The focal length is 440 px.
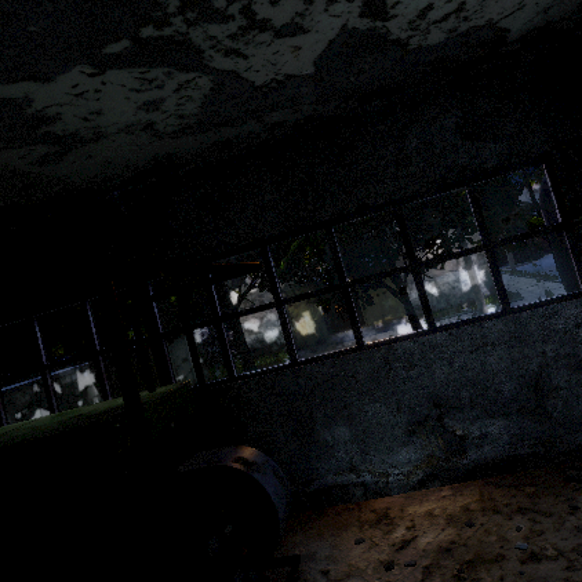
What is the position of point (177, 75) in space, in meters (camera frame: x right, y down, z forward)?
(-1.37, -2.65, 5.34)

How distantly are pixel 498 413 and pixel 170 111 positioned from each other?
7.14 metres

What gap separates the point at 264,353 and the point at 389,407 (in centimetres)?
2521

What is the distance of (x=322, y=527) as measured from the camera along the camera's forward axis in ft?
25.7

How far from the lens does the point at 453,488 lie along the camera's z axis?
7.66 metres

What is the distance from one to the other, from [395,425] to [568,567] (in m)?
3.22

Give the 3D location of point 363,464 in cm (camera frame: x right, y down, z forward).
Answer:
(136, 311, 820)

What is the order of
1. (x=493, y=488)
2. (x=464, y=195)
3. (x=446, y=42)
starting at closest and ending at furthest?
(x=446, y=42) < (x=493, y=488) < (x=464, y=195)

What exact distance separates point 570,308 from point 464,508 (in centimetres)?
366

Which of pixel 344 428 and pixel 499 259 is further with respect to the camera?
pixel 499 259

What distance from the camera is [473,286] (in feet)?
73.9

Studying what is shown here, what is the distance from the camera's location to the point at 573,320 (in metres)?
7.05

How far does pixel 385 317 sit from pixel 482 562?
24871 millimetres

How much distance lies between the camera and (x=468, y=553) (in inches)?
237

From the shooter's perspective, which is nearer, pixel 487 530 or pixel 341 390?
pixel 487 530

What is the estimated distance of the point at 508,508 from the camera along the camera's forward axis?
6.65m

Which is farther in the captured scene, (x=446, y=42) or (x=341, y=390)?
(x=341, y=390)

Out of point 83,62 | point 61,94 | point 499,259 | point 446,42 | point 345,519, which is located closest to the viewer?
point 83,62

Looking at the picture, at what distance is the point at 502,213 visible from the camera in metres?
12.1

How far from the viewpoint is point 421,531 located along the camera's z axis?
22.3 feet

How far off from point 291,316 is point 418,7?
25.3 metres

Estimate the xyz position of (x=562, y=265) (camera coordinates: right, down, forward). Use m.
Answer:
(5.70, -0.54, 8.76)

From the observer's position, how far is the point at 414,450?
7.93 m
